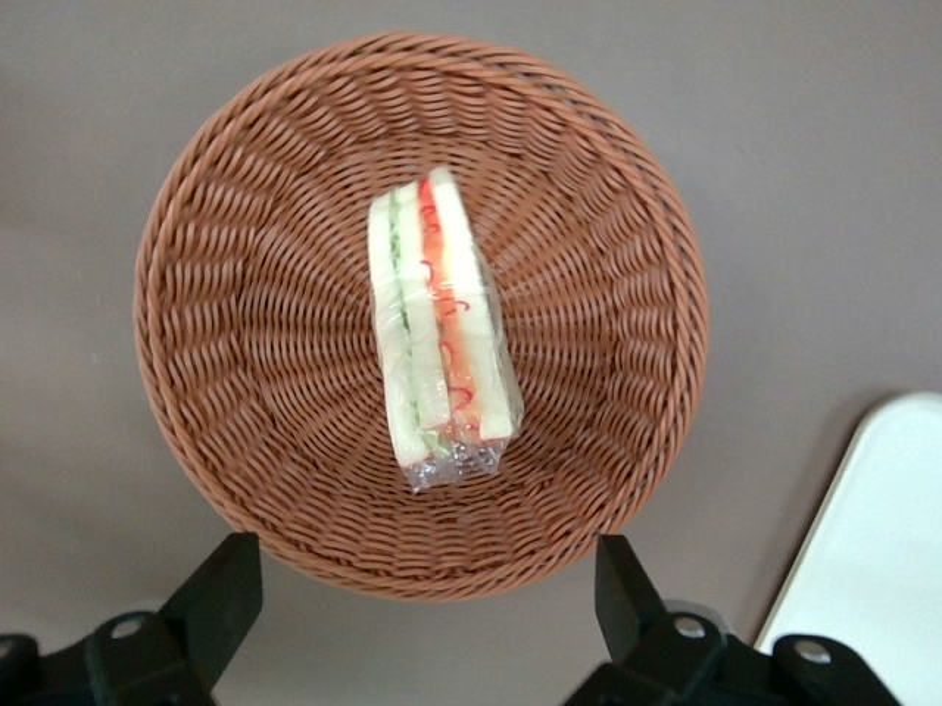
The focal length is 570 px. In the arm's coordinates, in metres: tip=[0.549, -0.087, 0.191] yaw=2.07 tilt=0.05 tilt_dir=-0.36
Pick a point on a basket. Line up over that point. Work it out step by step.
Basket: at (259, 366)
Where the gripper would land: (449, 464)
Error right in the image: about -0.122 m
Error up in the image: about 0.014 m
Image right, in the arm's axes = (cos(yaw), sin(yaw)) = (cos(2.07), sin(2.07)) = (-0.479, 0.878)
Image up, in the arm's axes = (-sin(yaw), cos(yaw)) = (-0.878, -0.479)
Move = error right * image right + error up * image up = -0.122 * (-0.479, 0.878) + 0.014 * (-0.878, -0.479) = (0.046, -0.114) m
Goal = tip + move = (0.549, -0.087) + (0.046, -0.114) = (0.595, -0.201) m
Length of the move = sqrt(0.046^2 + (-0.114)^2) = 0.123 m
Lined up before the move (within 0.02 m)? 0.123 >= 0.02, so no
